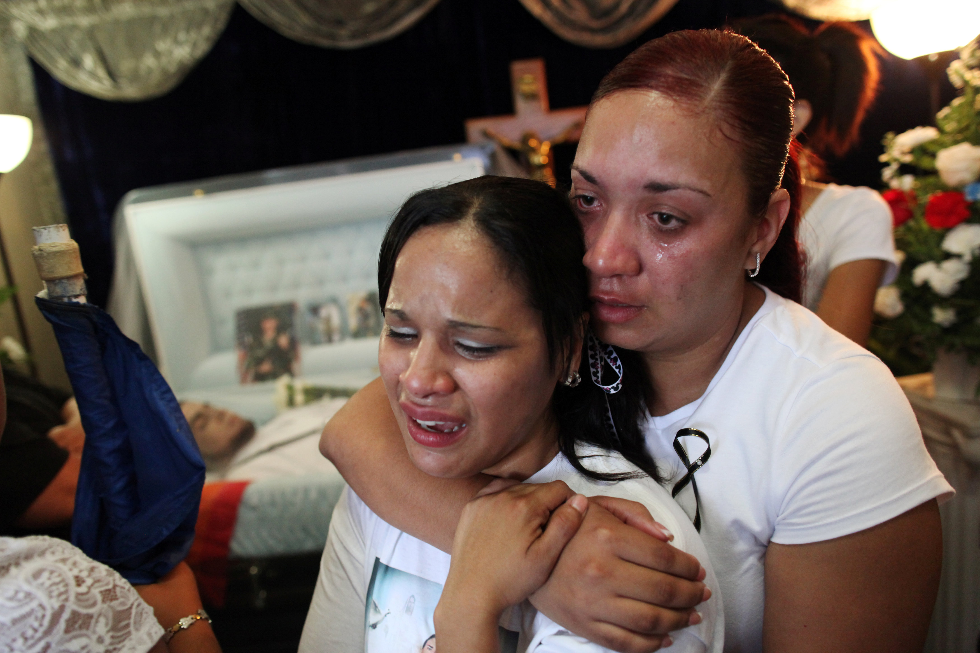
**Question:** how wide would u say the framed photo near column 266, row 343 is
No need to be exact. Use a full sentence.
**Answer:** To fit around the framed photo near column 266, row 343, the fingers should spread 14 cm.

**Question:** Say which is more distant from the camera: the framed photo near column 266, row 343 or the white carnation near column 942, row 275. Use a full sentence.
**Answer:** Between the framed photo near column 266, row 343 and the white carnation near column 942, row 275, the object deeper in the scene is the framed photo.

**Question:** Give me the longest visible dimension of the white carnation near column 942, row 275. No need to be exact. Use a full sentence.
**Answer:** The actual length of the white carnation near column 942, row 275 is close to 9 cm.

